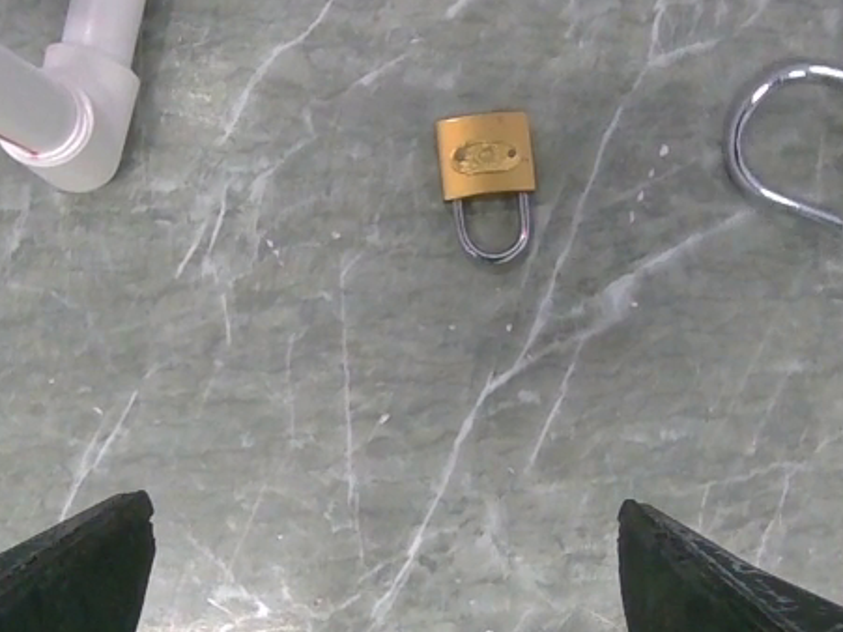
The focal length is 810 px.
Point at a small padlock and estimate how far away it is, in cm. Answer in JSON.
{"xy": [481, 143], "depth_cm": 31.4}
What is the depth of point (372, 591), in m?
0.332
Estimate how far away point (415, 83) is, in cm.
32.2
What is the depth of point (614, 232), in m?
0.327
